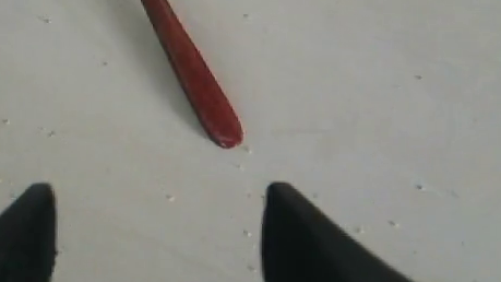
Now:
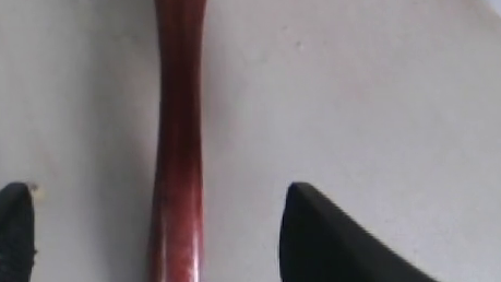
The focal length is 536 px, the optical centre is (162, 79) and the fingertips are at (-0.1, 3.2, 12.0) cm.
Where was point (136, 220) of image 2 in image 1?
[159, 53]
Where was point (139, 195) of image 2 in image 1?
[149, 36]
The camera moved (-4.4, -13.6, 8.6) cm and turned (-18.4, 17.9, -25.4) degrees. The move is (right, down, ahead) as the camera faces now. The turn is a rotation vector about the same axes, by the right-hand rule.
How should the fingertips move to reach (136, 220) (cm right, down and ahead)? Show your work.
Same point in image 1: (159, 53)
Lens distortion: small
With the camera's turn undone = (159, 53) rotated by (18.4, -17.9, 25.4) degrees = (38, -169)
Parallax in y = -169 - 220 = -389 px
Pixels from centre = -169 - 79 = -248 px
Depth = (focal length · move down - pixels from centre · move ahead) / parallax = (536 · (-13.6) - (-248) · 8.6) / (-389) = (-7289.6 - (-2132.8)) / (-389) = -5156.8 / (-389) = 13.3 cm
Right of the camera = (x - centre x) · depth / focal length = (136 - 162) · 13.3 / 536 = -0.6 cm
Down from the camera = (y - centre y) · depth / focal length = (220 - 79) · 13.3 / 536 = 3.5 cm
Offset = (right, down, depth) - fingertips = (-0.6, 3.5, 13.3) - (-0.1, 3.2, 12.0) = (-0.5, 0.3, 1.3) cm
Between the fingers? maybe
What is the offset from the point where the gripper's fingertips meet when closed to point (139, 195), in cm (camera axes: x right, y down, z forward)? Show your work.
Same point in image 1: (149, 36)
Lens distortion: small
With the camera's turn undone = (149, 36) rotated by (18.4, -17.9, 25.4) degrees = (35, -193)
Parallax in y = -193 - 195 = -388 px
Pixels from centre = -193 - 79 = -272 px
Depth = (focal length · move down - pixels from centre · move ahead) / parallax = (536 · (-13.6) - (-272) · 8.6) / (-388) = (-7289.6 - (-2339.2)) / (-388) = -4950.4 / (-388) = 12.8 cm
Right of the camera = (x - centre x) · depth / focal length = (139 - 162) · 12.8 / 536 = -0.5 cm
Down from the camera = (y - centre y) · depth / focal length = (195 - 79) · 12.8 / 536 = 2.8 cm
Offset = (right, down, depth) - fingertips = (-0.5, 2.8, 12.8) - (-0.1, 3.2, 12.0) = (-0.4, -0.4, 0.8) cm
Between the fingers? maybe
